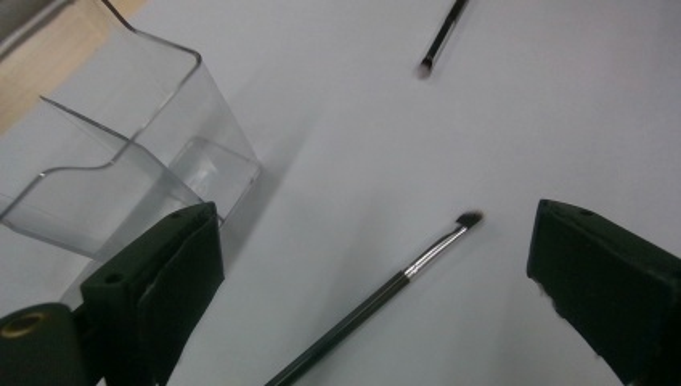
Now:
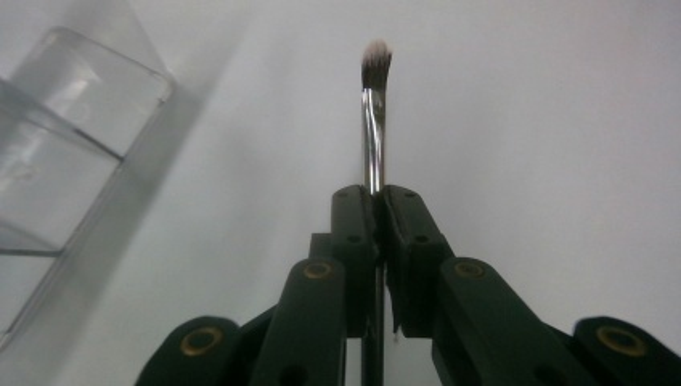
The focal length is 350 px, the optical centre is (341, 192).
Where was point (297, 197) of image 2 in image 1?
[346, 248]
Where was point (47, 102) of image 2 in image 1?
[186, 181]
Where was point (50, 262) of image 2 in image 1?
hidden
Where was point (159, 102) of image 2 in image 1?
[251, 180]
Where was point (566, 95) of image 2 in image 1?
[593, 158]
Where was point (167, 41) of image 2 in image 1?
[259, 139]
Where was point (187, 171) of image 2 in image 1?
[265, 228]
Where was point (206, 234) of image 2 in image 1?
[276, 275]
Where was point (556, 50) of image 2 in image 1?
[580, 120]
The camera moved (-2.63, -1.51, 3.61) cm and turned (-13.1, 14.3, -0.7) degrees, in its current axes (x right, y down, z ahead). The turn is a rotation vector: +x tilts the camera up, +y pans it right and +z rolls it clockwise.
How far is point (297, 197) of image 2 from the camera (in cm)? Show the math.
In image 1: (346, 248)
Lens distortion: small
Corrected for the turn = (346, 248) rotated by (13.1, -14.3, 0.7) degrees = (257, 167)
Disparity in x = 257 − 297 = -40 px
Pixels from centre = 257 − 341 = -84 px
Depth = (focal length × move right − pixels from centre × move ahead) / disparity = (350 × (-2.63) − (-84) × 3.61) / (-40) = (-920.5 − (-303.24)) / (-40) = -617.26 / (-40) = 15.4 cm
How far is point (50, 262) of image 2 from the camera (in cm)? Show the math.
In image 1: hidden, so can't triangulate
Depth ≈ 12.8 cm
